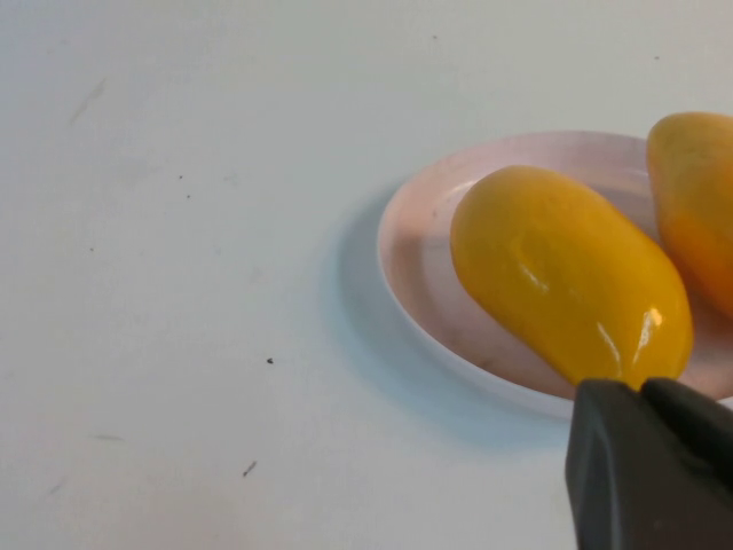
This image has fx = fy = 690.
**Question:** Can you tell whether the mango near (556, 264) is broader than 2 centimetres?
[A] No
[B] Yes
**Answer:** [B]

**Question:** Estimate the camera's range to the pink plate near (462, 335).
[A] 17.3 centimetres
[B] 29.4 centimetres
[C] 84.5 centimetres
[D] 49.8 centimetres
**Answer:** [B]

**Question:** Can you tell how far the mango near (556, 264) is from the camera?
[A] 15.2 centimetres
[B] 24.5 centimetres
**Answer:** [B]

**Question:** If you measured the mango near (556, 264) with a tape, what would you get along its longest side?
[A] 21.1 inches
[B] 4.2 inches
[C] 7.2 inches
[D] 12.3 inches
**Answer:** [B]

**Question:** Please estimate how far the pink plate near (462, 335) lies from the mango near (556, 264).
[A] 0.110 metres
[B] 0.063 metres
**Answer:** [B]

